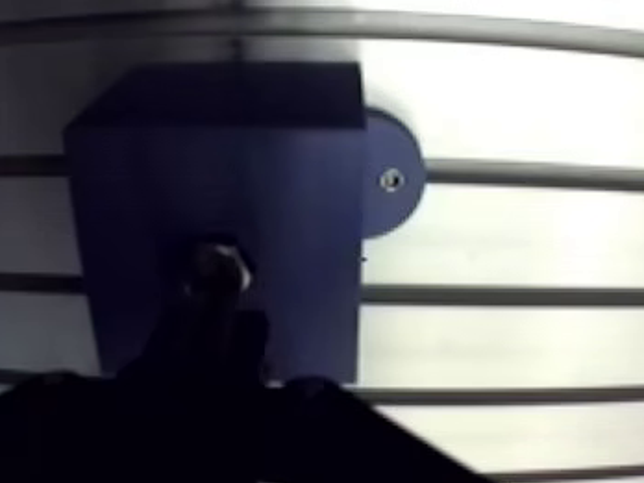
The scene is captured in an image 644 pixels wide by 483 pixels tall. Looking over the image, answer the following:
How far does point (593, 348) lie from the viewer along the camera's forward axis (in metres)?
0.273

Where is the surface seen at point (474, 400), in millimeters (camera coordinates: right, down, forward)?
(64, 67, 291)

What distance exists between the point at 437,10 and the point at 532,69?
37 millimetres

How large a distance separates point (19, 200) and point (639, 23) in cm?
23.1

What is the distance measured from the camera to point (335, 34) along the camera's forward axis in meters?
0.224

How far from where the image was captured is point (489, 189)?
0.243 meters

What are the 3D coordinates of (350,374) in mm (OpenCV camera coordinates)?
(8, 37, 195)

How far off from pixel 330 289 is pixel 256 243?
2.3 cm

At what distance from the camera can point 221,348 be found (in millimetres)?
146

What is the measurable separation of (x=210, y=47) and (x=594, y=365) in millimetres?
196

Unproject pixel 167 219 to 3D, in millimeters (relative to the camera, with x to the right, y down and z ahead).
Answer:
(-39, -6, 176)

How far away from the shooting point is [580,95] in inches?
8.86

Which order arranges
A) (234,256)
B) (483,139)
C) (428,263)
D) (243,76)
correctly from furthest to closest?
(428,263) → (483,139) → (243,76) → (234,256)

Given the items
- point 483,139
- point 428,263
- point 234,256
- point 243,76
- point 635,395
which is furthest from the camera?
point 635,395

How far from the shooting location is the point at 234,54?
0.738 feet

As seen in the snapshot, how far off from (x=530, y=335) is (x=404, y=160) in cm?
9.5

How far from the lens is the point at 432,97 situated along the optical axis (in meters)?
0.228

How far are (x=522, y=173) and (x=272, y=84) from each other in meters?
0.099

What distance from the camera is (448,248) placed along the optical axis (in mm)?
254

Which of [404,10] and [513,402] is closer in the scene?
[404,10]

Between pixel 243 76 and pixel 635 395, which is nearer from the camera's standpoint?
pixel 243 76

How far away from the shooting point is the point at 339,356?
0.632 ft

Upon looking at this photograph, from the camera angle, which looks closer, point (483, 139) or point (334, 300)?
point (334, 300)
